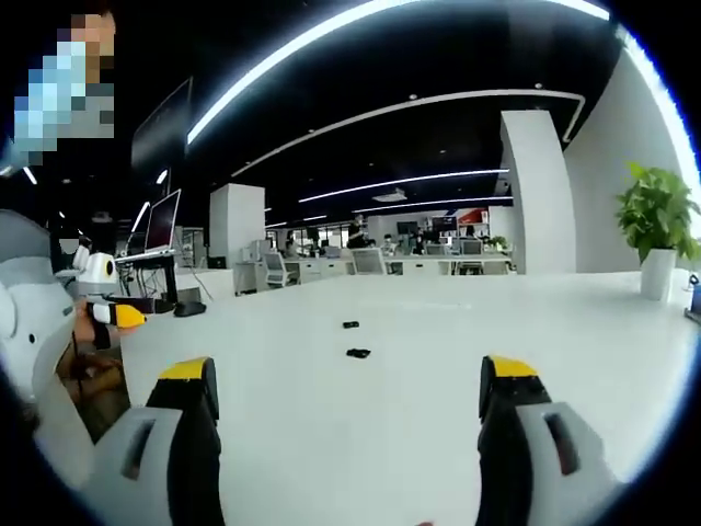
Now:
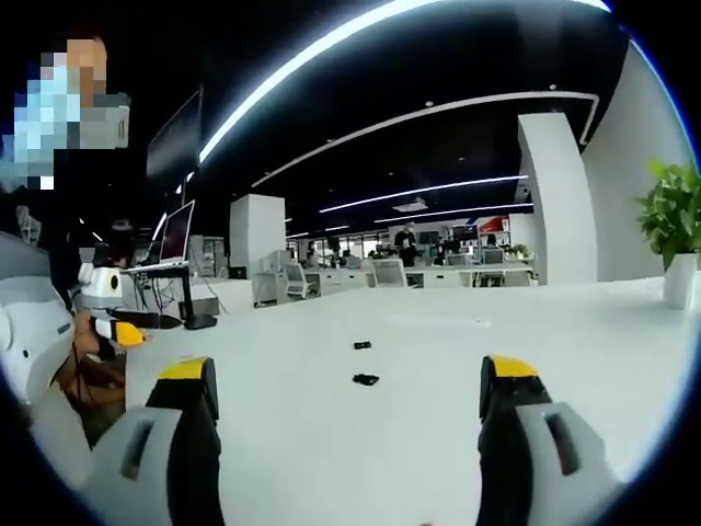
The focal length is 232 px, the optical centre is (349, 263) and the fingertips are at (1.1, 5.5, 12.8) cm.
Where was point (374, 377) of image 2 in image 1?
[365, 351]
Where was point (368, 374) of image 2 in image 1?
[360, 349]
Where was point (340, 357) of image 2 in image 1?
[330, 338]
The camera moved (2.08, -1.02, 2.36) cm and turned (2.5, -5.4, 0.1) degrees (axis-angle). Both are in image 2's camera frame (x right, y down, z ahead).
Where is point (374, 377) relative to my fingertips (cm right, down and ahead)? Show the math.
In image 1: (365, 351)
Lens distortion: too large to triangulate
Estimated depth ≈ 28.3 cm
Right of the camera ≈ 3.2 cm
Down from the camera ≈ 15.4 cm
From the fingertips = (right, down, depth) − fingertips = (3.2, 15.4, 28.3) − (1.1, 5.5, 12.8) = (2.1, 9.9, 15.5) cm
Would closing now pinch that exact spot? no
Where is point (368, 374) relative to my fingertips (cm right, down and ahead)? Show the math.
In image 1: (360, 349)
Lens distortion: too large to triangulate
Estimated depth ≈ 29.4 cm
Right of the camera ≈ 2.6 cm
Down from the camera ≈ 15.4 cm
From the fingertips = (right, down, depth) − fingertips = (2.6, 15.4, 29.4) − (1.1, 5.5, 12.8) = (1.5, 9.9, 16.6) cm
Would closing now pinch that exact spot? no
